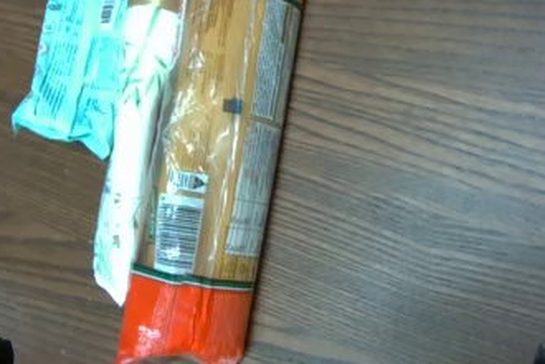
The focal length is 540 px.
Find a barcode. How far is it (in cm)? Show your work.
Position in the image: (180, 209)
Edge pixels: (171, 272), (182, 197)
Span in pixels = √((182 - 171)² + (272 - 197)²) = 76 px
Actual span ≈ 4.3 cm
Distance = focal length × actual span / span in pixels = 540 × 4.3 / 76 = 30.6 cm
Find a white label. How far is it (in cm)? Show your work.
Position in the image: (261, 139)
Edge pixels: (241, 256), (266, 124)
Span in pixels = √((266 - 241)² + (256 - 124)²) = 134 px
Actual span ≈ 8.2 cm
Distance = focal length × actual span / span in pixels = 540 × 8.2 / 134 = 33.0 cm
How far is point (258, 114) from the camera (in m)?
0.329
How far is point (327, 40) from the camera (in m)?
0.349
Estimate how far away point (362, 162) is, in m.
0.331
